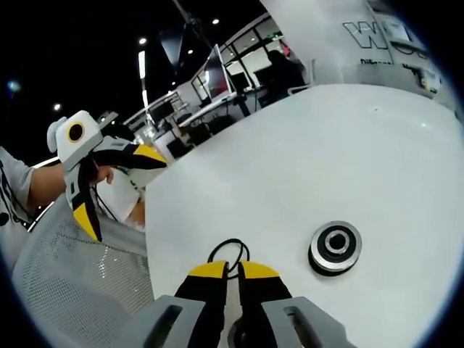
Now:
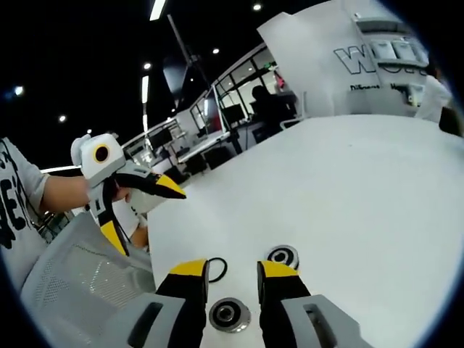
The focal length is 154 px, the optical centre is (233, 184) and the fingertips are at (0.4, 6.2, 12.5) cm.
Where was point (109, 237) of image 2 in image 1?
[81, 222]
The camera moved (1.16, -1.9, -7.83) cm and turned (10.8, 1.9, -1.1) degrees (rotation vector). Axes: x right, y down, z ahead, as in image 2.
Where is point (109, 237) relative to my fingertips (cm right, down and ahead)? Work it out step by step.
Same point in image 1: (81, 222)
Lens distortion: too large to triangulate
Estimated depth ≈ 13.4 cm
Right of the camera ≈ -15.1 cm
Down from the camera ≈ 6.5 cm
From the fingertips = (right, down, depth) − fingertips = (-15.1, 6.5, 13.4) − (0.4, 6.2, 12.5) = (-15.5, 0.3, 0.9) cm
Between the fingers? no
